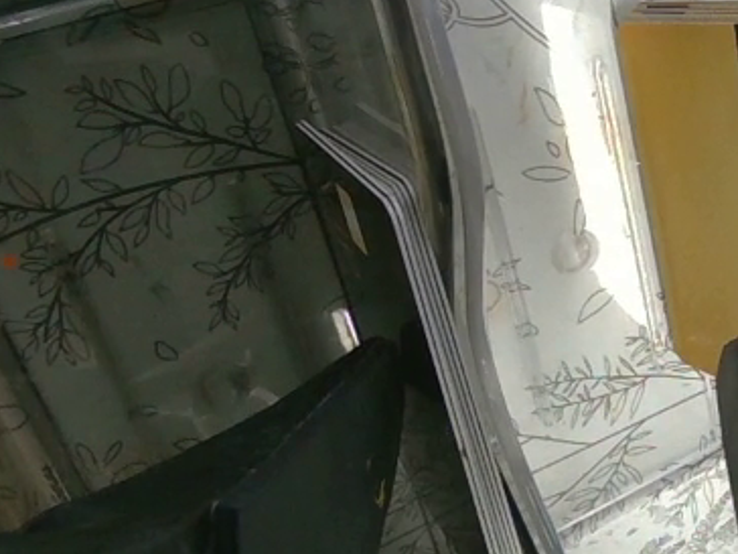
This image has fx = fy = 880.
The distance from the surface at (191, 508) to the surface at (25, 272) is 102 millimetres.
Between the surface at (191, 508) and the surface at (199, 70), the object deeper in the scene is the surface at (199, 70).
The surface at (248, 262) lies at roughly 180 millimetres from the camera.
The surface at (114, 106) and the surface at (248, 262) sit about 37 millimetres from each other.
The distance from the camera to the surface at (114, 106) is 166 millimetres.
